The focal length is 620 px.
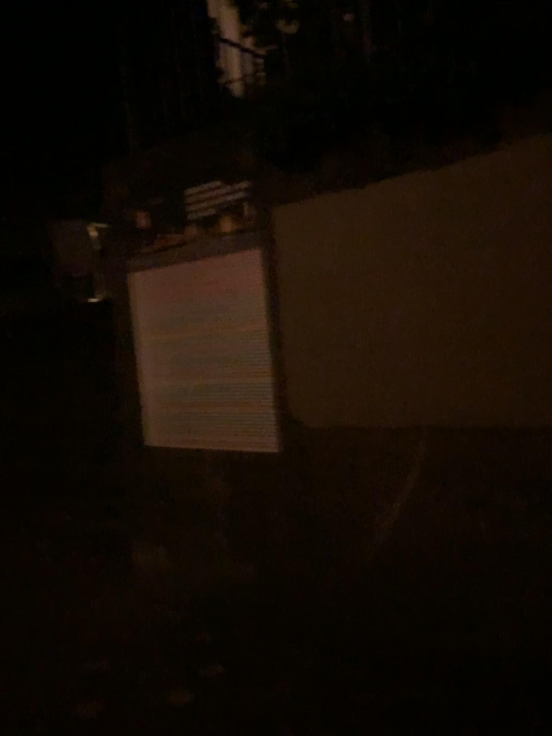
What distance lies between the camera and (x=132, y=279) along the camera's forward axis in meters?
3.13

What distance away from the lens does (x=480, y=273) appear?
2.13 metres

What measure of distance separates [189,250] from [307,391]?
0.89 m

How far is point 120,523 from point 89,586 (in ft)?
1.65

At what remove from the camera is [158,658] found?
2742mm

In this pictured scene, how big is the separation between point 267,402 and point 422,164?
3.83 ft

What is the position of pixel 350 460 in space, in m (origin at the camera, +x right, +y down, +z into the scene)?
(0.31, 0.40, 2.49)

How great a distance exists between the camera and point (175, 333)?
300 centimetres

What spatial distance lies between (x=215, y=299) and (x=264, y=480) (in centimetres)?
85

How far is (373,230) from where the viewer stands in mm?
2354

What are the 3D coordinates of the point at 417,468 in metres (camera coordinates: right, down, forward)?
(0.54, 0.41, 2.33)

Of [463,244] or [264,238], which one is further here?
[264,238]

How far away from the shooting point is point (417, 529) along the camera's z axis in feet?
7.72

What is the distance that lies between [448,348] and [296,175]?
0.94 meters

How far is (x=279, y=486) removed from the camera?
2.72 metres

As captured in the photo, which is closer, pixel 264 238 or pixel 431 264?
pixel 431 264

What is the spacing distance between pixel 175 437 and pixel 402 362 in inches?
50.2

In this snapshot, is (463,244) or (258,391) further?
(258,391)

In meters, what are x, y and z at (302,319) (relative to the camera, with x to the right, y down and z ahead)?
(0.11, -0.17, 2.58)

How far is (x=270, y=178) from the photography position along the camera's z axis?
8.52 feet

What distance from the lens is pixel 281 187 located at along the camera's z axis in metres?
2.57
